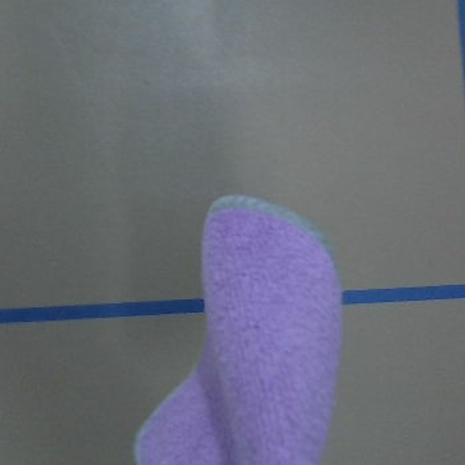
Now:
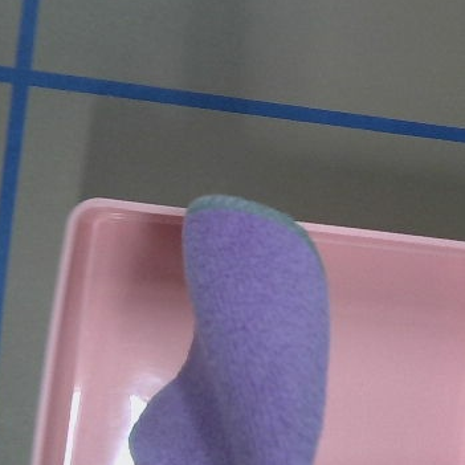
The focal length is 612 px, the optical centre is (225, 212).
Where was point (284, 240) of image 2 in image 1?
moved
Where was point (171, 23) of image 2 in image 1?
out of view
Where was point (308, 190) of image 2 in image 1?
out of view
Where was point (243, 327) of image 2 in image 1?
moved
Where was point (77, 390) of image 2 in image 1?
out of view
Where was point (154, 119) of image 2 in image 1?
out of view
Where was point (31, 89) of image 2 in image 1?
out of view
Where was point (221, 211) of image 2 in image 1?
moved
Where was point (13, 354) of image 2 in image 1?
out of view
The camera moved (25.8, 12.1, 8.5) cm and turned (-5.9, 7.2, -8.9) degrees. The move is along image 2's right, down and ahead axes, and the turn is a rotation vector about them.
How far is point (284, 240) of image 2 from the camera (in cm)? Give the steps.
In image 1: it moved, so can't triangulate
Estimated depth: about 22.7 cm
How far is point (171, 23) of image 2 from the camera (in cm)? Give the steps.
In image 1: out of view, so can't triangulate
Estimated depth: about 40.7 cm
